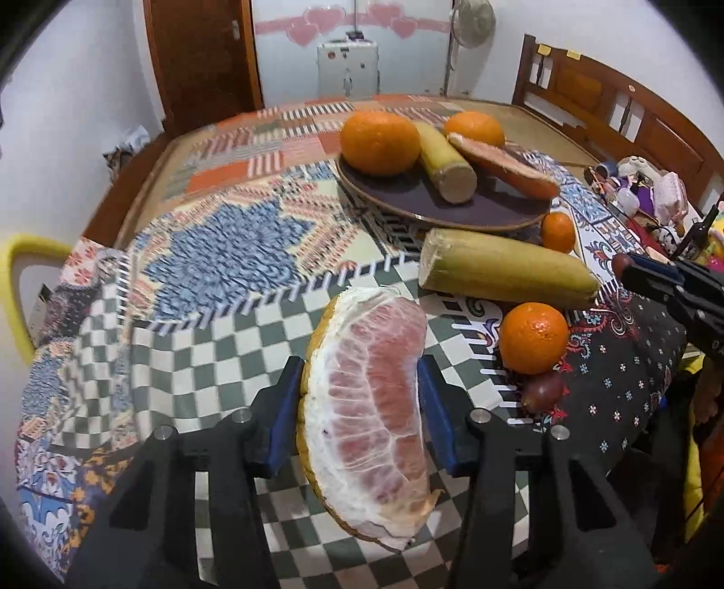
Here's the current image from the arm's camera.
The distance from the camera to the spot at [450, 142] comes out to 8.1 inches.
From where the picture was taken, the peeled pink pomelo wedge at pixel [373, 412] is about 3.6 inches away.
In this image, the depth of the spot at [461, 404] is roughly 3.2 inches.
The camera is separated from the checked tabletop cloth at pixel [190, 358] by 5.4 inches.
